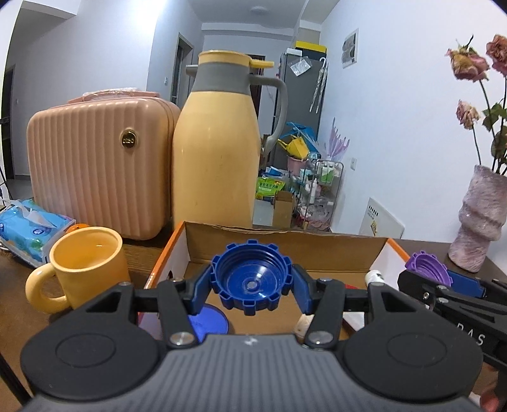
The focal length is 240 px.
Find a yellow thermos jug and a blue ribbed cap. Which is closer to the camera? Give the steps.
Yellow thermos jug: pixel (219, 142), depth ≈ 30.6 cm
Blue ribbed cap: pixel (251, 277), depth ≈ 15.1 cm
Compare the depths: 15.1 < 30.6
Closer to the camera: blue ribbed cap
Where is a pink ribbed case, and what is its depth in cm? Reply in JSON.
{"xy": [98, 164], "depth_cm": 30.2}
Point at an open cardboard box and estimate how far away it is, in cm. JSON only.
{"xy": [285, 244], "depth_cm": 33.8}
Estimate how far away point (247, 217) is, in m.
0.382
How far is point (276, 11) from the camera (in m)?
2.666
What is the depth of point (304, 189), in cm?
212.2
